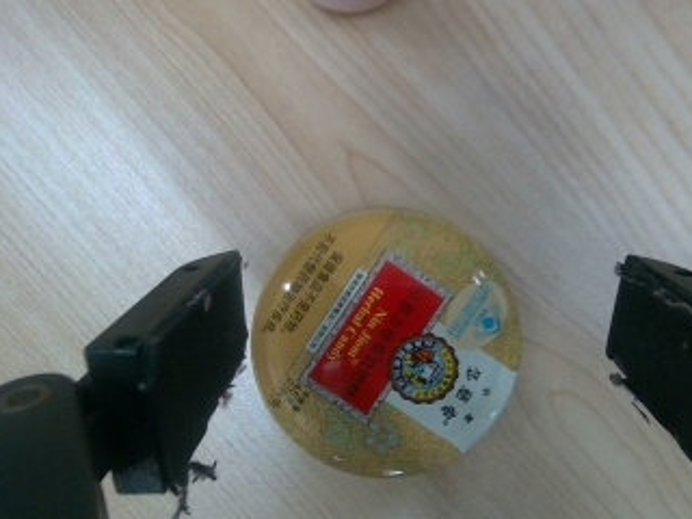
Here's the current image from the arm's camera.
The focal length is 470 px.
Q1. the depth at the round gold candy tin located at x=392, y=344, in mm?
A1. 120 millimeters or so.

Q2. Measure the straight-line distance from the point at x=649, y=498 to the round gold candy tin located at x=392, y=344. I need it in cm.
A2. The distance is about 10.3 centimeters.

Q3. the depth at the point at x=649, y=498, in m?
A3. About 0.142 meters from the camera.

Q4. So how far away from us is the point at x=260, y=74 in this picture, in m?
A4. 0.144 meters or so.

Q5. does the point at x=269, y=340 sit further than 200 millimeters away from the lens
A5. Nope

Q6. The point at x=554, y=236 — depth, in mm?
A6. 142 millimeters or so.

